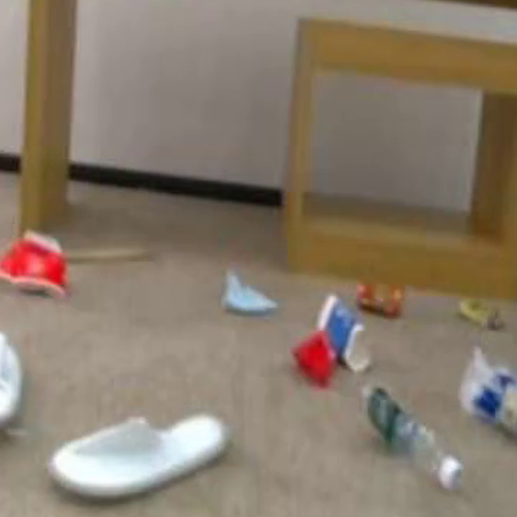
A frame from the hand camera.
Operator: Length of the white slipper seen at (129, 458)?
[1] 12.2 cm
[2] 23.6 cm
Robot: 2
